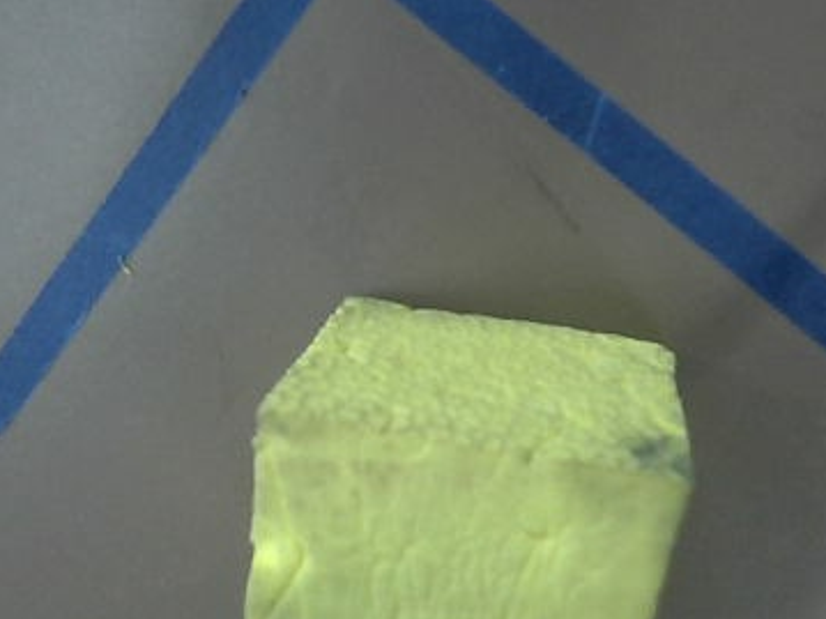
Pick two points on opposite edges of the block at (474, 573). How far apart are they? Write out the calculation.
True span ≈ 5.5 cm
Opposite edges: (251, 536), (657, 604)
Apparent span = sqrt((657 - 251)^2 + (604 - 536)^2) = 412 px
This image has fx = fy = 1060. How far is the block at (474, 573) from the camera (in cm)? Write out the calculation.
Depth = focal length * true span / apparent span = 1060 * 5.5 / 412 = 14.2 cm
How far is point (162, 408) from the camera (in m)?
0.209
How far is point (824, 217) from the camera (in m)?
0.179
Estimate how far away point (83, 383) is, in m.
0.210
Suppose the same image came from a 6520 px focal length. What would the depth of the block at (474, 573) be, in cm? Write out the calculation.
Depth = focal length * true span / apparent span = 6520 * 5.5 / 412 = 87.0 cm
